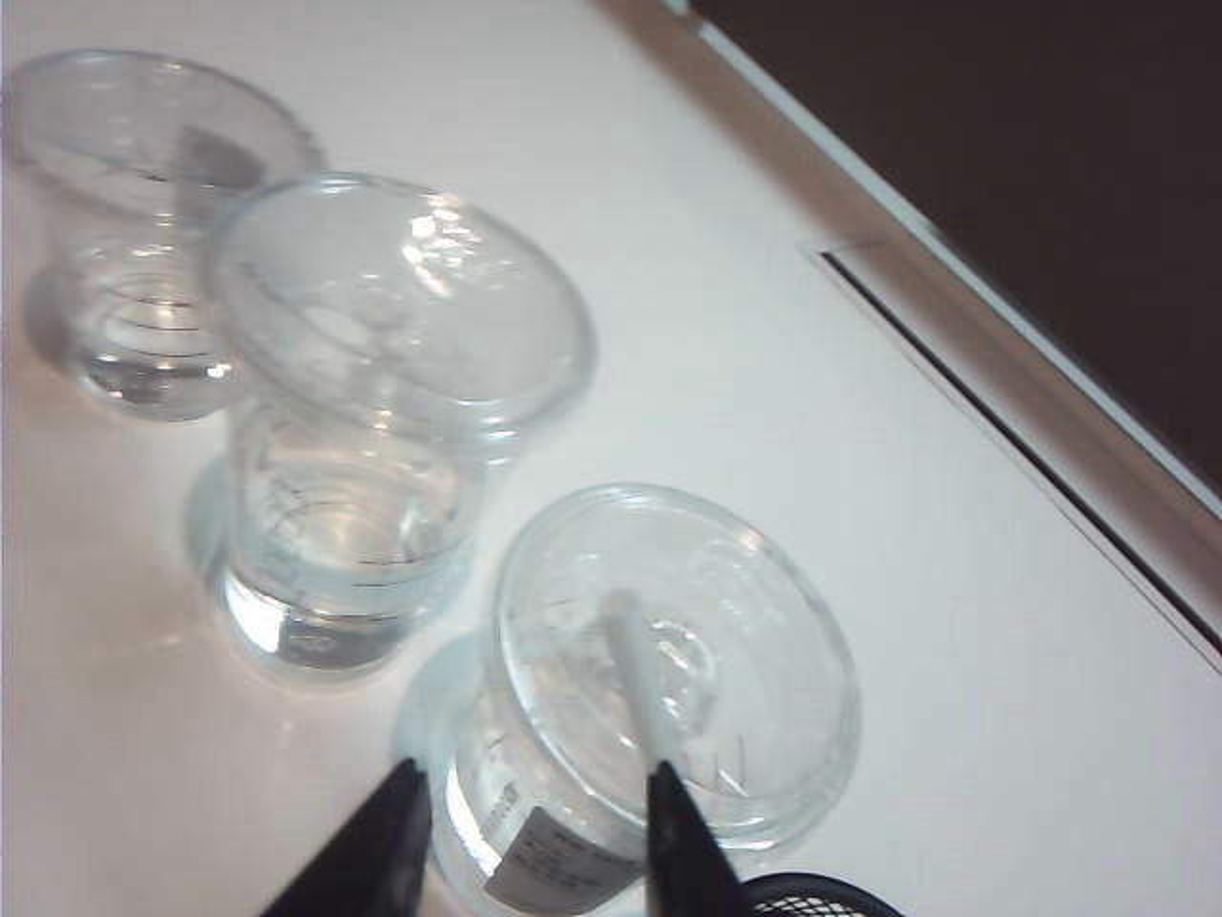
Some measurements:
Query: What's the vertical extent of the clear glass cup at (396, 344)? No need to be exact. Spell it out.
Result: six inches
